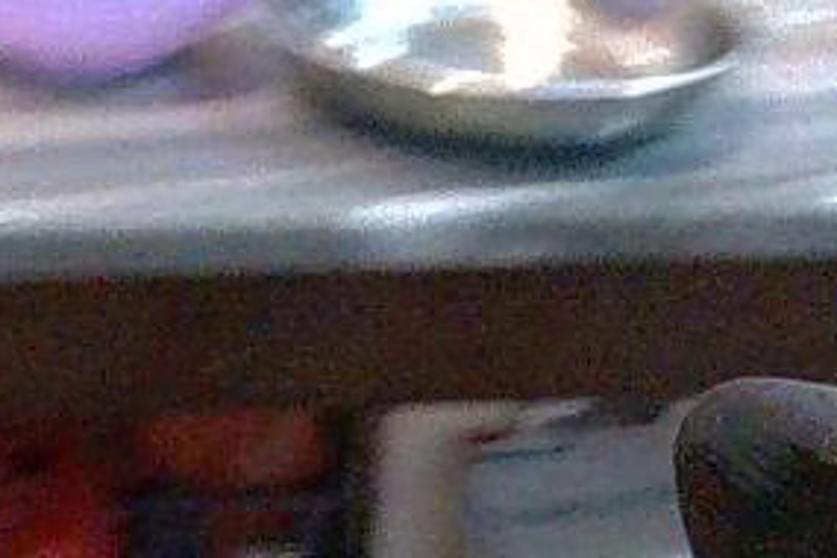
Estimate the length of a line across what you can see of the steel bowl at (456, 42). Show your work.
Real size ~ 15.6 cm
Edge pixels: (269, 32), (732, 59)
Apparent size = sqrt((732 - 269)**2 + (59 - 32)**2) = 464 px
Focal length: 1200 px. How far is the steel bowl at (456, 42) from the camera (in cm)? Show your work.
Depth = focal length * real size / apparent size = 1200 * 15.6 / 464 = 40.3 cm
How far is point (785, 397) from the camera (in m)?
0.093
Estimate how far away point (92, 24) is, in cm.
37.8
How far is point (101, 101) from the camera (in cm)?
40.1
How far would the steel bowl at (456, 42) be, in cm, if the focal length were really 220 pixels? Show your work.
Depth = focal length * real size / apparent size = 220 * 15.6 / 464 = 7.4 cm
